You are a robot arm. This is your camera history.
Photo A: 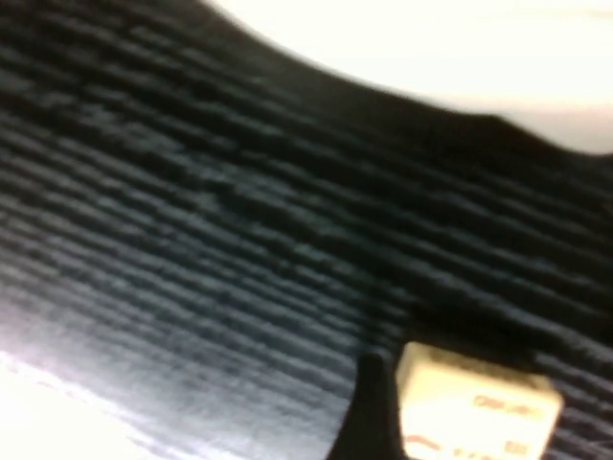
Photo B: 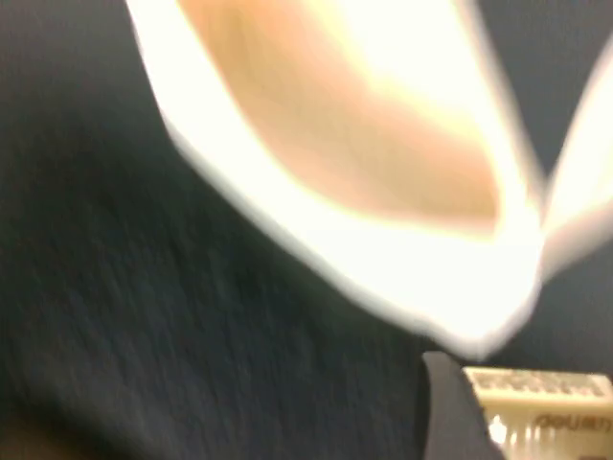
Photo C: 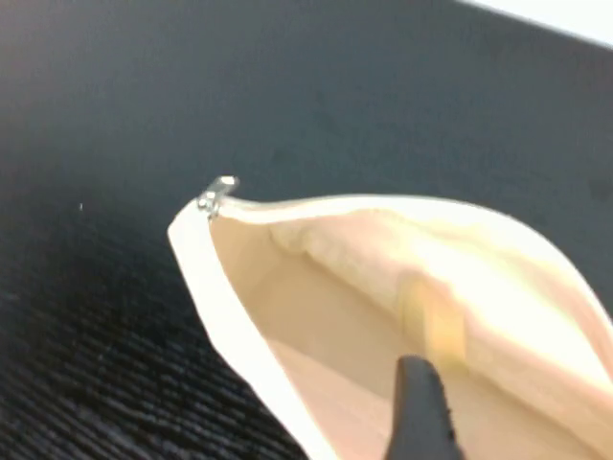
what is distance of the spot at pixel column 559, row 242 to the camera 11.2 inches.
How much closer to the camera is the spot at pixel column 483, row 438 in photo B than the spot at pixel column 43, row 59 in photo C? 11.2 inches.
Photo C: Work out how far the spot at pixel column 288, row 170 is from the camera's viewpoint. 12.5 inches.
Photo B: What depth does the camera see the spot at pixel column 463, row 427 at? 3.5 inches.
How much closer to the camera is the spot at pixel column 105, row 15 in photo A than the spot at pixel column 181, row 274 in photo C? 6.5 inches.
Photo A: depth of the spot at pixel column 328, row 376 5.9 inches.
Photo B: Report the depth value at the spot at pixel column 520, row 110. 12.5 inches.
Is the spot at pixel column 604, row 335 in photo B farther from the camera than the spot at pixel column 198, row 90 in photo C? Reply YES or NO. NO.
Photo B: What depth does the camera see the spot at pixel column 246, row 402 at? 12.0 inches.
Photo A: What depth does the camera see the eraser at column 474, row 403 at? 5.3 inches.
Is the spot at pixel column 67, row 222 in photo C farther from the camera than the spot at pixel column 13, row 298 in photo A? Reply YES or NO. YES.
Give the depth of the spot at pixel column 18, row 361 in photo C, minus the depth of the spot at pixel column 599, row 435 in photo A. 5.5 inches.
